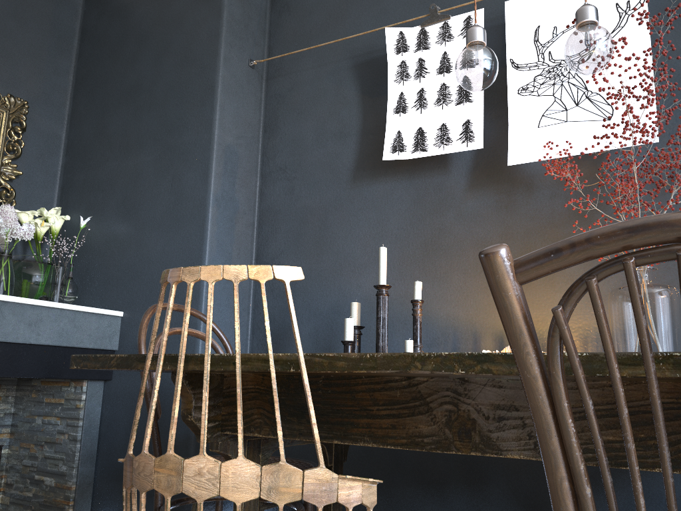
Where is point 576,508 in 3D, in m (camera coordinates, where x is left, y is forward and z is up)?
(-0.22, 0.55, -0.23)

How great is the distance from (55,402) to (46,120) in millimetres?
1463

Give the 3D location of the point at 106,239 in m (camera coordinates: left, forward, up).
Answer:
(1.11, 2.80, 0.12)

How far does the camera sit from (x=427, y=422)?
107 cm

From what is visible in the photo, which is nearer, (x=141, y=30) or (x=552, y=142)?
(x=552, y=142)

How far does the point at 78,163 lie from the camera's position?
3.04 metres

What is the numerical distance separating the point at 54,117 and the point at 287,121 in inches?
51.8

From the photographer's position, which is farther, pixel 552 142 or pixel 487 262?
pixel 552 142

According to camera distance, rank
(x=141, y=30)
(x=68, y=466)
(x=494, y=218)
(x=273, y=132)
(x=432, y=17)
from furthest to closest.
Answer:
(x=141, y=30) > (x=273, y=132) > (x=68, y=466) > (x=432, y=17) > (x=494, y=218)

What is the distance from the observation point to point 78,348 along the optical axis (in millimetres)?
2467

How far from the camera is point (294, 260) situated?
2.57 meters

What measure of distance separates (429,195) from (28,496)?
2156mm

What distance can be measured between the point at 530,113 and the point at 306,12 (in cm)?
131

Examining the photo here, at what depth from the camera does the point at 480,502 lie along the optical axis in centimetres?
197

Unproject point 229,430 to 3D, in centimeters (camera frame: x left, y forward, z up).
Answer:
(25, 131, -37)

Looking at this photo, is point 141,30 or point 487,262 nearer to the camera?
point 487,262

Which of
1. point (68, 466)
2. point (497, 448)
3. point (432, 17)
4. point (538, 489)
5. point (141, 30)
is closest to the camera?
point (497, 448)

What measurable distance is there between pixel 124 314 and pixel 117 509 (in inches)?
32.0

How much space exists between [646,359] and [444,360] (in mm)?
345

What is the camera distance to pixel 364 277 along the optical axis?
7.76ft

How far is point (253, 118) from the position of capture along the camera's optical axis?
2774 millimetres

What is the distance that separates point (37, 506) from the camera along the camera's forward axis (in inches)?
99.7

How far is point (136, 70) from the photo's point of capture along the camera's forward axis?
292cm
